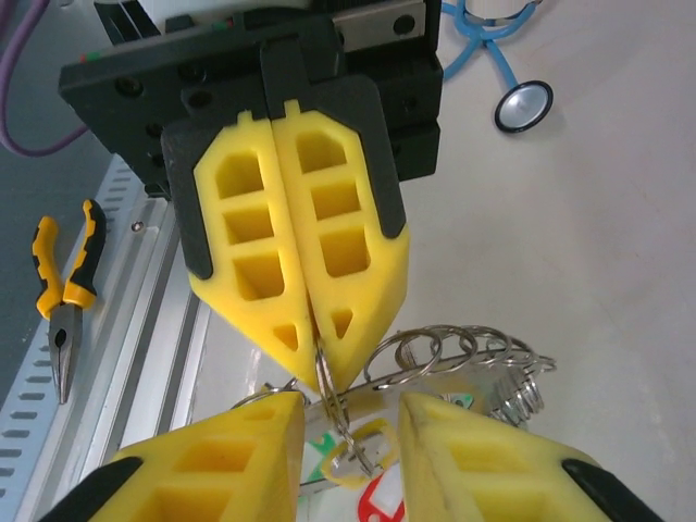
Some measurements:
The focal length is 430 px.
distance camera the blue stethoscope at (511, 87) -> It's about 36.2 centimetres away.
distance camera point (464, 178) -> It's about 32.2 centimetres away.
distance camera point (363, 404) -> It's about 11.1 centimetres away.
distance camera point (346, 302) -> It's about 9.3 centimetres away.
